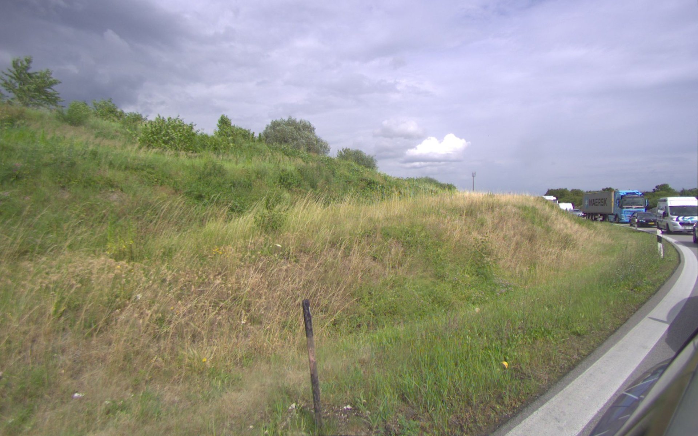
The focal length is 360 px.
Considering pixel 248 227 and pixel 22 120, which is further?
pixel 22 120

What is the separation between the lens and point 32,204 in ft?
26.8

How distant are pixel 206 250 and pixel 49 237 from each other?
3.50 metres

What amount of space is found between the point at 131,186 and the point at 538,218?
56.6 feet

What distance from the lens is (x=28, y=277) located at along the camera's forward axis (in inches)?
183

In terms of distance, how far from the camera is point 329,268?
6727 mm

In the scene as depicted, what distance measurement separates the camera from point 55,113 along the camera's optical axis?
16.7m

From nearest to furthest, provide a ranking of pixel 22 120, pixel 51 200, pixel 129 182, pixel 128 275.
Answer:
pixel 128 275 < pixel 51 200 < pixel 129 182 < pixel 22 120

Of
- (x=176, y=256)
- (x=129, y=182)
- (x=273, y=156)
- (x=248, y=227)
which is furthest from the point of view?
(x=273, y=156)

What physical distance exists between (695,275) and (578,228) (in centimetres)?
1403

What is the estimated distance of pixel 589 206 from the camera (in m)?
55.7

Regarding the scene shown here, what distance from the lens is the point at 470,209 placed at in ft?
46.9

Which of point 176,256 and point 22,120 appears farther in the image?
point 22,120

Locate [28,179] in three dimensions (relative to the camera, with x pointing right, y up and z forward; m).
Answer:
(-7.79, 0.82, 8.90)

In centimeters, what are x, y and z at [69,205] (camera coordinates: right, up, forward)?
(-672, 19, 881)

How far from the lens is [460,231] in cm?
1145

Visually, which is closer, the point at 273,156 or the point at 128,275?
the point at 128,275

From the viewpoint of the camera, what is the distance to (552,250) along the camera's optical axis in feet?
44.4

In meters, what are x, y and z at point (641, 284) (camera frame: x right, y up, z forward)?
(6.25, -1.43, 7.58)

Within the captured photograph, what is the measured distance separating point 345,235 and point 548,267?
6322 millimetres

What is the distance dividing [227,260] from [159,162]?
8652 millimetres

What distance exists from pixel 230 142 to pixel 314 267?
1542cm

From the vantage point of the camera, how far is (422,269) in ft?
26.8
